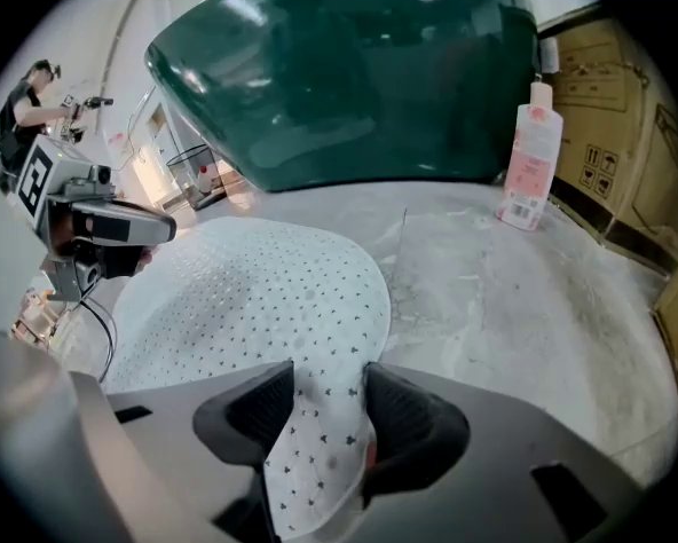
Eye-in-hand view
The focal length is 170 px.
Input: Where in the image can you see the mat?
Output: 257,291
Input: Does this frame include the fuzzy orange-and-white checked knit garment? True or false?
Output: False
